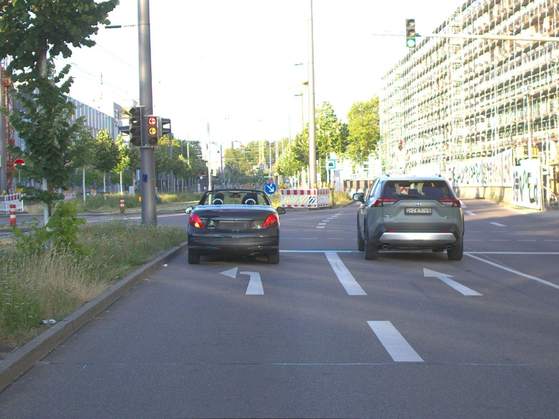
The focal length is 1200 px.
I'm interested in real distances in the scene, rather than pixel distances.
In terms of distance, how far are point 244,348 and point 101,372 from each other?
1.82 m

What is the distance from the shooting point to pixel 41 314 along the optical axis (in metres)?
11.9

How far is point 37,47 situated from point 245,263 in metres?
6.70

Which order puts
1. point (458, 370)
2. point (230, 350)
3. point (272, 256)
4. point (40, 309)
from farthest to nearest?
point (272, 256), point (40, 309), point (230, 350), point (458, 370)

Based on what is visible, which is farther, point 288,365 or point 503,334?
point 503,334

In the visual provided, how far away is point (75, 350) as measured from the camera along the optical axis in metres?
10.8

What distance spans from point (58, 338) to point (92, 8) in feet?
24.4

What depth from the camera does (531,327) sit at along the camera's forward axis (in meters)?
12.8

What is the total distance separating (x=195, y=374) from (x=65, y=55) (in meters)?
9.45

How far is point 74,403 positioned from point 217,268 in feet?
40.8

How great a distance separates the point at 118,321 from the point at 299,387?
4.56m

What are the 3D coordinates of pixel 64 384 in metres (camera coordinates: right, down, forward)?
(-1.62, 1.32, 9.02)

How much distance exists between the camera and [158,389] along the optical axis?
8.93 metres

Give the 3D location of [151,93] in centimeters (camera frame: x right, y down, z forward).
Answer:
(-356, -321, 3313)

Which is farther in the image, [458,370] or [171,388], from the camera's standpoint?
[458,370]

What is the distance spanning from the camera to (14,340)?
1040cm

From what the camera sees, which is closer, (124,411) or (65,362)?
(124,411)

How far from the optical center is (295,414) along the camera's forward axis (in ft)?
26.0

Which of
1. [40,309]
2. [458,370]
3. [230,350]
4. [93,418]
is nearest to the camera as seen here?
[93,418]

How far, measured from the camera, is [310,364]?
10.3 m

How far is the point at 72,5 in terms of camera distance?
16952mm

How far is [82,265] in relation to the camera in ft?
53.3

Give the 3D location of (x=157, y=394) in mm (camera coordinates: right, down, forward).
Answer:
(-888, 1331, 8683)
